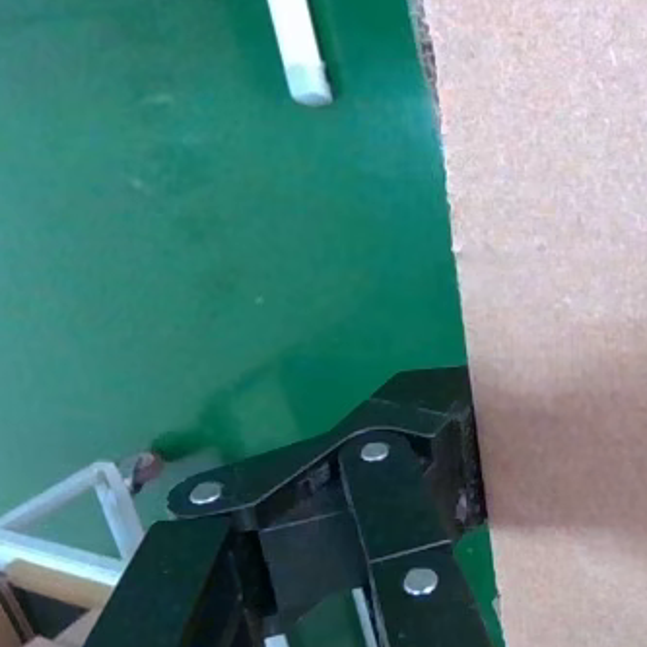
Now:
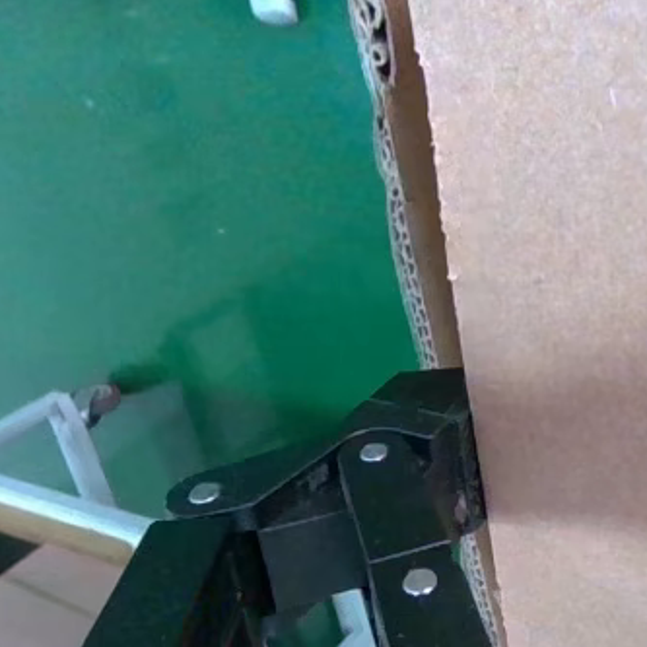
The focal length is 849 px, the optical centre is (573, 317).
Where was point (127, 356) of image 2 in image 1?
[168, 424]
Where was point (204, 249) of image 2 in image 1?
[243, 318]
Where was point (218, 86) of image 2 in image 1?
[256, 163]
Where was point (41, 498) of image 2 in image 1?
[88, 563]
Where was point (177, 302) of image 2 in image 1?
[217, 369]
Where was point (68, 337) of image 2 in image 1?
[112, 407]
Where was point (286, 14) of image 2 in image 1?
[322, 96]
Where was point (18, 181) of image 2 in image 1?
[66, 259]
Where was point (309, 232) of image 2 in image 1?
[344, 297]
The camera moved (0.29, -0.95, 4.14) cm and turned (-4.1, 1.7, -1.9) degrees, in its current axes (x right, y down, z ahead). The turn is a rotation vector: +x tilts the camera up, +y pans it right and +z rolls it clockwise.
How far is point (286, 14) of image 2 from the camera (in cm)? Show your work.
Match in image 1: (322, 96)
Lens distortion: small
Corrected for the turn = (322, 96) rotated by (4.1, -1.7, 1.9) degrees = (297, 18)
Parallax in x = 297 − 286 = 11 px
Pixels from centre = 297 − 573 = -276 px
Depth = (focal length × move right − pixels from centre × move ahead) ÷ parallax = (849 × 0.29 − (-276) × 4.14) ÷ 11 = (246.21 − (-1142.64)) ÷ 11 = 1388.85 ÷ 11 = 126.3 cm
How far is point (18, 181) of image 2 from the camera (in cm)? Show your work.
Match in image 1: (66, 259)
Lens distortion: too large to triangulate
Estimated depth ≈ 168.3 cm
